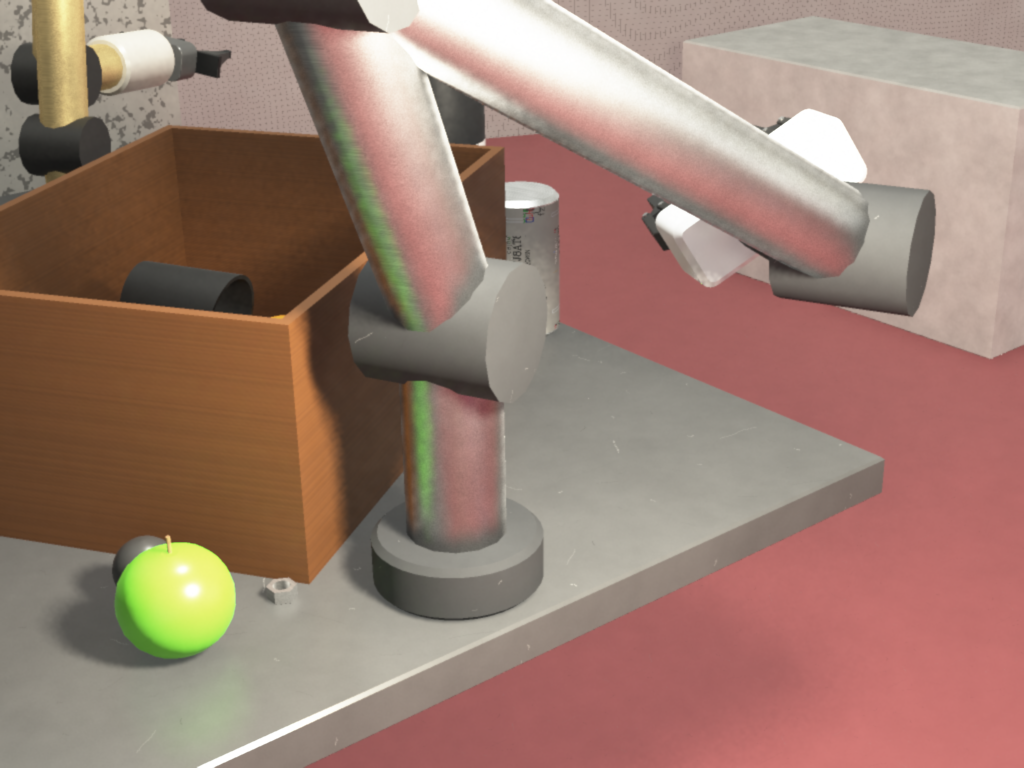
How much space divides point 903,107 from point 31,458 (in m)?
2.287

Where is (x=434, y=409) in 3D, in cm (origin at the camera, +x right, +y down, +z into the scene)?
(-4.4, 1.4, 86.1)

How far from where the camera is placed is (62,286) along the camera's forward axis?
1.161 metres

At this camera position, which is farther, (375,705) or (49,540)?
(49,540)

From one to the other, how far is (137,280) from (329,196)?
223 millimetres

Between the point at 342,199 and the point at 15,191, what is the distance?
62.0cm

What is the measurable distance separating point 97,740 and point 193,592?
92mm

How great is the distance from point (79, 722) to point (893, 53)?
2699 mm

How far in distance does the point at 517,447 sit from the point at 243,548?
24.2 centimetres

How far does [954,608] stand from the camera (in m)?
2.115

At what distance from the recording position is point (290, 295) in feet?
4.328

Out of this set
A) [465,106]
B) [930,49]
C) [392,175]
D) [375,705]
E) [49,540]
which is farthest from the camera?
[930,49]

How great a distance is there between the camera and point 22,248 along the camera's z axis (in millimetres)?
1108

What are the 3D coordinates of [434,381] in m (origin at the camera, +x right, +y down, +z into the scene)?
(-0.043, -0.001, 0.852)

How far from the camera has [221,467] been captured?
3.019 ft

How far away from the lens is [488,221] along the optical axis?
1196mm

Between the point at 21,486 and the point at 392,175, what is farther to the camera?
the point at 21,486

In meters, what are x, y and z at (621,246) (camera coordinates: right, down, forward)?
(0.255, -0.321, 3.571)

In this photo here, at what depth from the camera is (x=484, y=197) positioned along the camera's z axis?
3.873 ft

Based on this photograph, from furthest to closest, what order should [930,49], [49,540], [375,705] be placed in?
[930,49]
[49,540]
[375,705]

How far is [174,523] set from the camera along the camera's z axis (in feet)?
3.110

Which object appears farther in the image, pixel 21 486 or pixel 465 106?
pixel 465 106

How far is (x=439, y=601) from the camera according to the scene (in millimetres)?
886
